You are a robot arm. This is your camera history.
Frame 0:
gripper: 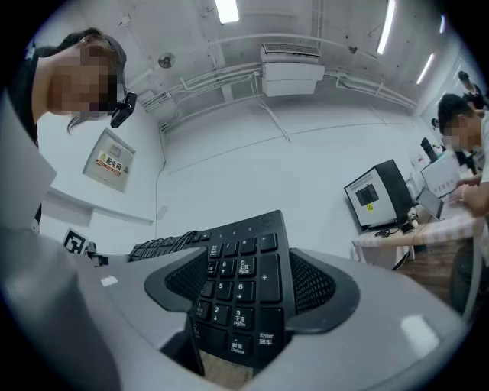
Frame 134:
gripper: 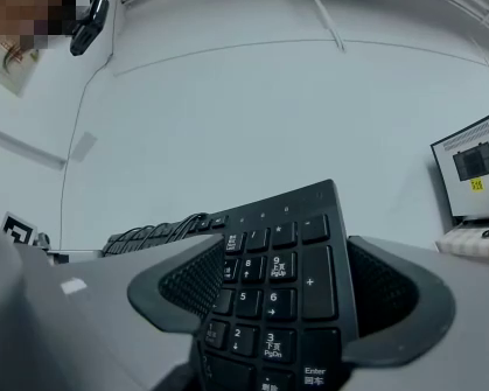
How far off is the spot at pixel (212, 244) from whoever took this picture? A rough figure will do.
Roughly 9 cm
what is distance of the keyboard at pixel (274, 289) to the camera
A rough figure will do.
Roughly 10 cm
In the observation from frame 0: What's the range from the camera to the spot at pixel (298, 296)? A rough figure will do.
Roughly 6 cm
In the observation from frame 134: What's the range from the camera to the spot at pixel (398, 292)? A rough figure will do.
Roughly 5 cm
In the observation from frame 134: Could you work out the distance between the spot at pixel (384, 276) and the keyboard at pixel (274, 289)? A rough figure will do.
Roughly 6 cm
